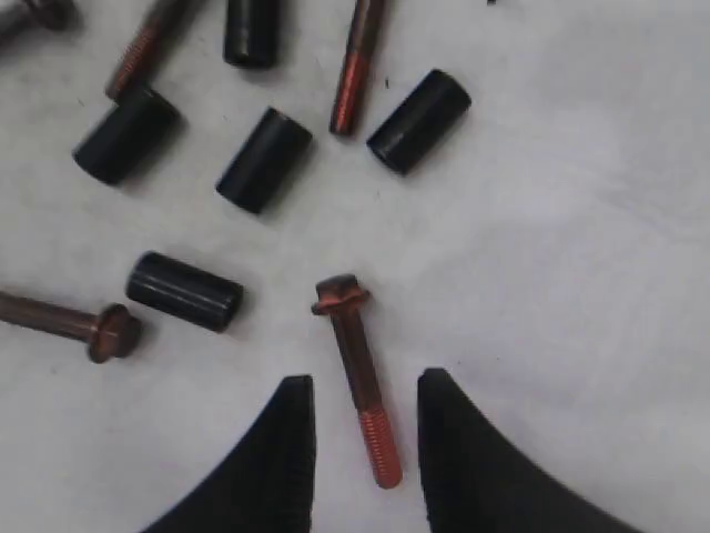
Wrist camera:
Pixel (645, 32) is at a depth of 185 millimeters.
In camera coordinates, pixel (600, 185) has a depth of 187 millimeters.
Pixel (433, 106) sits 174 millimeters from the camera.
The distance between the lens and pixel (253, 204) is 181 millimeters.
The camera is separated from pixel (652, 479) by 191 millimeters.
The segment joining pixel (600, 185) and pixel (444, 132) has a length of 56 millimeters.
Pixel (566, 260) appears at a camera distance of 188 millimeters.
